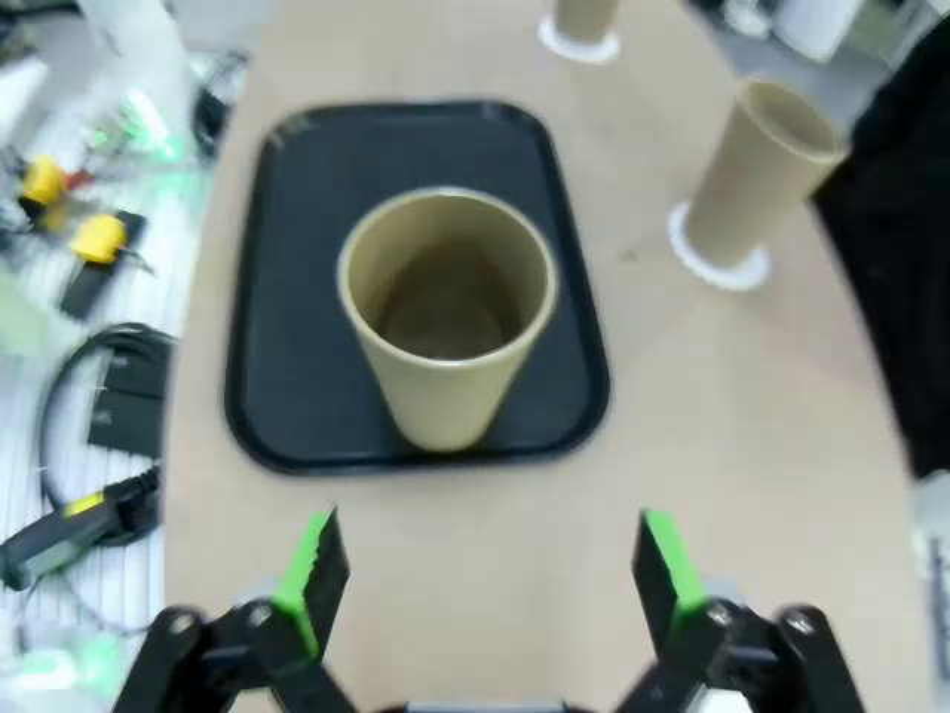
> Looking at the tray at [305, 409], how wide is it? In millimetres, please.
262 mm
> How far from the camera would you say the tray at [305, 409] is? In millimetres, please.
350 mm
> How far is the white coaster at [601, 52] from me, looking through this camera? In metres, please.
0.542 m
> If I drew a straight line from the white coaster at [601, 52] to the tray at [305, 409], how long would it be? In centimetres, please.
51.4 cm
